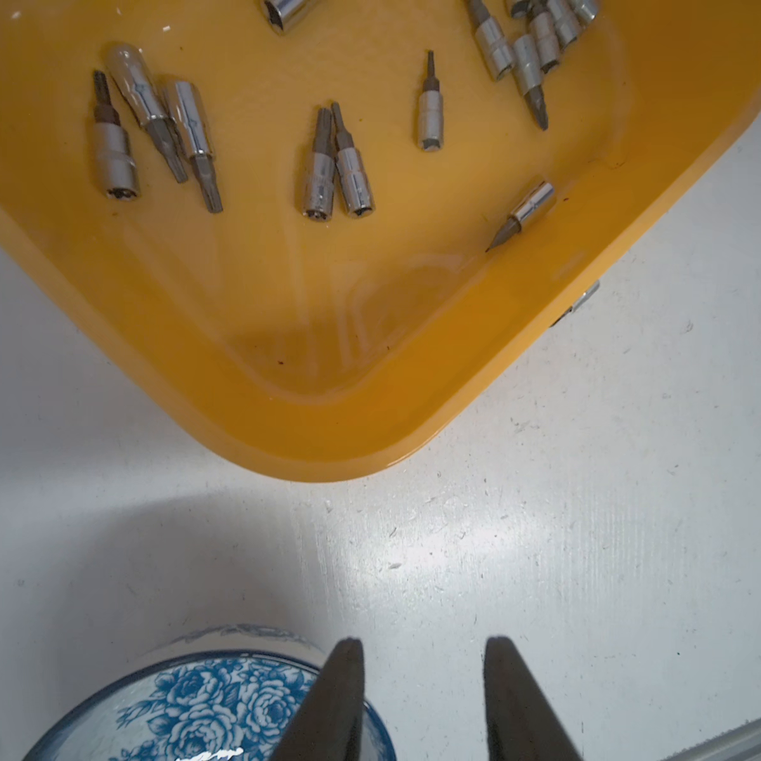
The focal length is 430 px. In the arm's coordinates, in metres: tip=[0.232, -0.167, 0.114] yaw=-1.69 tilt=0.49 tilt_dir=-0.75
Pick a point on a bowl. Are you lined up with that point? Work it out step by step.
Bowl: at (219, 706)
Where the gripper would land: (321, 500)
Error right in the picture ~ -0.043 m
Error up in the picture ~ -0.063 m
Picture right, in the arm's axes = (cos(yaw), sin(yaw)) = (cos(-1.69), sin(-1.69)) = (-0.119, -0.993)
Picture up, in the arm's axes = (-sin(yaw), cos(yaw)) = (0.993, -0.119)
Move = error right * picture right + error up * picture up = -0.043 * (-0.119, -0.993) + (-0.063) * (0.993, -0.119) = (-0.057, 0.050) m
Target = tip + move = (0.232, -0.167) + (-0.057, 0.050) = (0.175, -0.117) m
Distance to move = sqrt((-0.057)**2 + 0.050**2) = 0.076 m
Lined up (within 0.02 m)? 0.076 >= 0.02, so no
